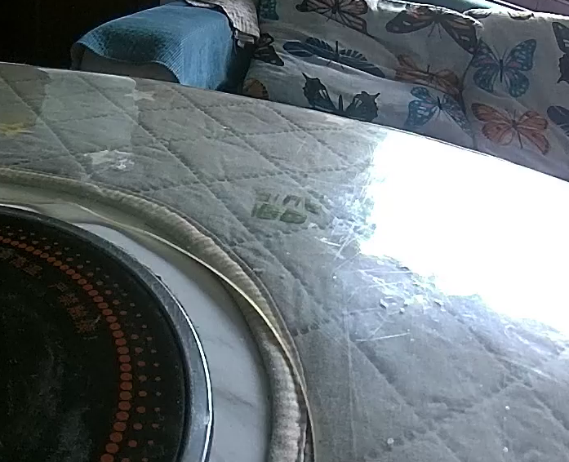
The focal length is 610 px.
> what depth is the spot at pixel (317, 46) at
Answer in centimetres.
about 162.2 centimeters
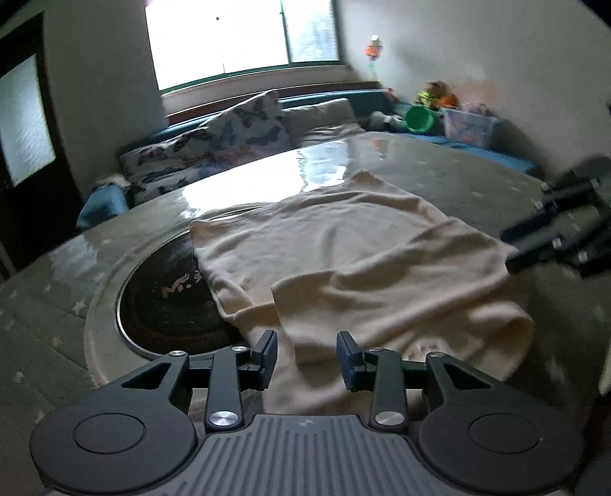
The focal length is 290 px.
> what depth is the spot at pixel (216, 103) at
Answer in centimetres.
about 193.8 centimeters
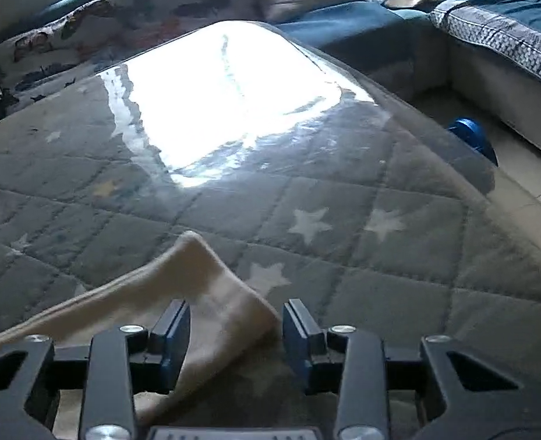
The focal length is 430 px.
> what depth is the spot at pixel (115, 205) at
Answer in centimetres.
about 27.5 centimeters
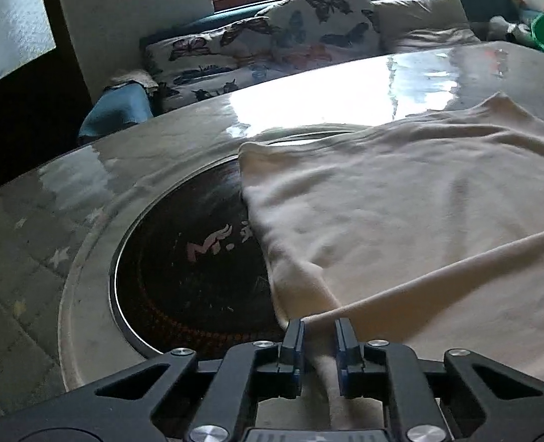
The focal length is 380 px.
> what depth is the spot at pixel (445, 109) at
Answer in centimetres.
about 35.9 centimeters
